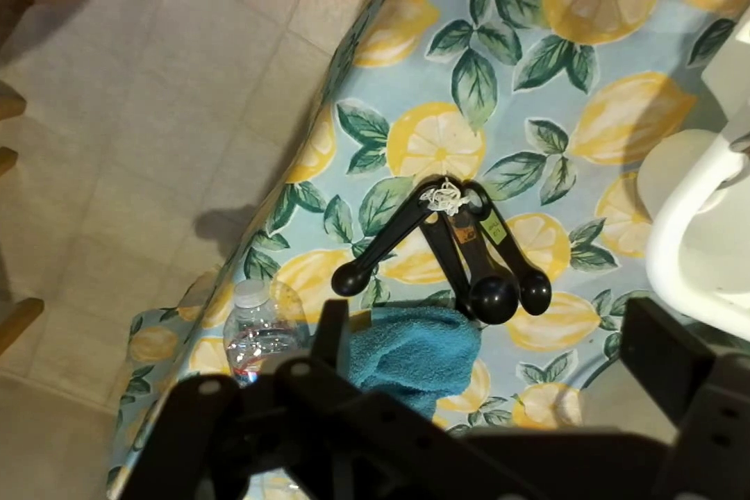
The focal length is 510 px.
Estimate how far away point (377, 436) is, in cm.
8.6
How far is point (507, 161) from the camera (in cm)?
38.8
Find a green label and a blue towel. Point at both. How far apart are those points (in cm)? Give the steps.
Green label: at (492, 226), depth ≈ 40.7 cm
Blue towel: at (412, 353), depth ≈ 44.4 cm
Offset in the image plane ≈ 12.5 cm
Depth offset = 44.4 - 40.7 = 3.7 cm
Total distance = sqrt(offset in the image plane^2 + depth offset^2) = sqrt(12.5^2 + 3.7^2) = 13.0 cm
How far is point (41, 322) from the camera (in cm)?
140.5
